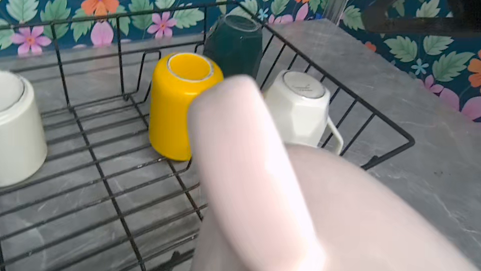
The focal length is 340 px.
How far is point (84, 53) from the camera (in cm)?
57.9
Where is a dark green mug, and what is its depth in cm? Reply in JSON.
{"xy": [234, 41], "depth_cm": 41.5}
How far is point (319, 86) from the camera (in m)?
0.355
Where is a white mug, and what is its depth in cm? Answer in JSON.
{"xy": [298, 97], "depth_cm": 33.7}
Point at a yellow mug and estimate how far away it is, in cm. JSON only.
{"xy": [187, 74], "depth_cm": 36.6}
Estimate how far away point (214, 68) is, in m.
0.367
